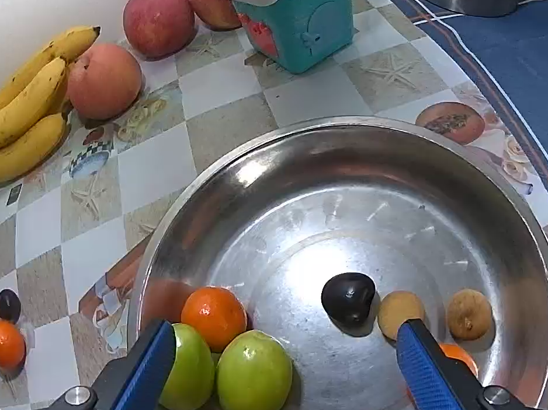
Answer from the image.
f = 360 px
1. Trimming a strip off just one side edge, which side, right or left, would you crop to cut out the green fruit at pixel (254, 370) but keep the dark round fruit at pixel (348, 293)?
left
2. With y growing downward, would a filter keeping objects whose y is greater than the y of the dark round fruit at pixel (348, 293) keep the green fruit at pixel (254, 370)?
yes
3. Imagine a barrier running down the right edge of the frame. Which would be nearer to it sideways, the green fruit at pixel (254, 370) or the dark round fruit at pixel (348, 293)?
the dark round fruit
